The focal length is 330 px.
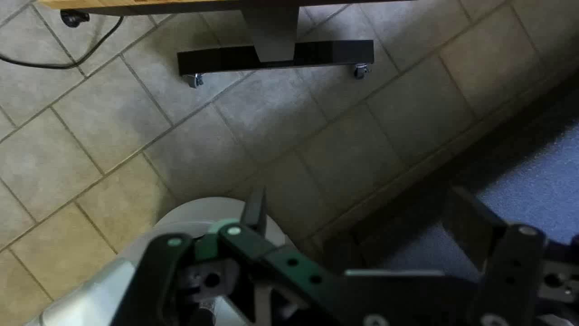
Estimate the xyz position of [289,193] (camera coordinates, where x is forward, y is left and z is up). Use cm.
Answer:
(123.3, 0.8, -10.8)

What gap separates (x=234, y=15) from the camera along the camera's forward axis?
3.672 ft

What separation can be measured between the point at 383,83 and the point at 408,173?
333mm

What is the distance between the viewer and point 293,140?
120.3 centimetres

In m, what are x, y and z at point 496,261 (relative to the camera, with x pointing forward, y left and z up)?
(0.093, -0.057, -0.027)

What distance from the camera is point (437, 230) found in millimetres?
905

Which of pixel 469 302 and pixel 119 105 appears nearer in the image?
pixel 469 302

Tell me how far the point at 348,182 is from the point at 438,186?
31.0 centimetres

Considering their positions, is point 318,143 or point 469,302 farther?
point 318,143

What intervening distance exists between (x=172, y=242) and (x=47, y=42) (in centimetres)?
138.3

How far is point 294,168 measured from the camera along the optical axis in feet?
4.00

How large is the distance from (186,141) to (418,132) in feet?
2.72

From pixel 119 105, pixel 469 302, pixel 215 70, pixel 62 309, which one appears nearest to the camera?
pixel 469 302

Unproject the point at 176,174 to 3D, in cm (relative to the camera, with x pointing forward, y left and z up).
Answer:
(120.8, 42.1, -3.9)

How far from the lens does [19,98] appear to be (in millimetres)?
1165

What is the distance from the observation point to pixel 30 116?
1170 mm

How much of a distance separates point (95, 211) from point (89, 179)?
118 mm

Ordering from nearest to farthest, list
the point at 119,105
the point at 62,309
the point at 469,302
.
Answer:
1. the point at 469,302
2. the point at 62,309
3. the point at 119,105

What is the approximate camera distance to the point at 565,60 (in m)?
1.13

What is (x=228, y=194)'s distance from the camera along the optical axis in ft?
4.01

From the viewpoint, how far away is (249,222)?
0.409ft

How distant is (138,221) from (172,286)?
1240mm

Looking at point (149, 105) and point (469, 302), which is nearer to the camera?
point (469, 302)
